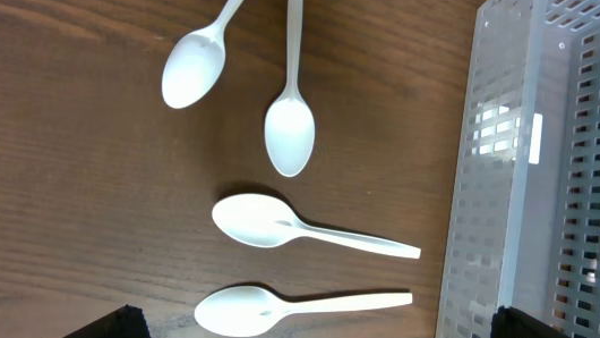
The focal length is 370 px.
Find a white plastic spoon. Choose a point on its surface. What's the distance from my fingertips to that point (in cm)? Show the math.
Where the fingertips would meet: pixel (311, 327), depth ≈ 9.5 cm
White plastic spoon: pixel (195, 61), depth ≈ 26.2 cm
Forward = object depth - fingertip depth = 26.2 - 9.5 = 16.7 cm
Right of the fingertips ≈ -8.5 cm
Down from the fingertips ≈ -13.0 cm
Total distance = √(forward² + right² + down²) = √(16.7² + (-8.5)² + (-13.0)²) = 22.8 cm
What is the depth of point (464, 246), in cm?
28.1
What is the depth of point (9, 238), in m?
0.243
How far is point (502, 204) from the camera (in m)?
0.238
